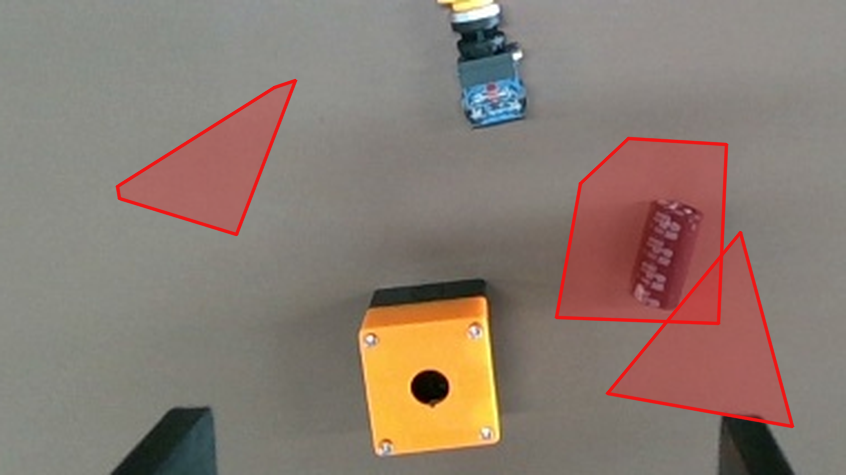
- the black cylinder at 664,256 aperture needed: 0.032 m
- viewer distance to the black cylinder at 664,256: 0.516 m
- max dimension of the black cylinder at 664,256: 0.066 m
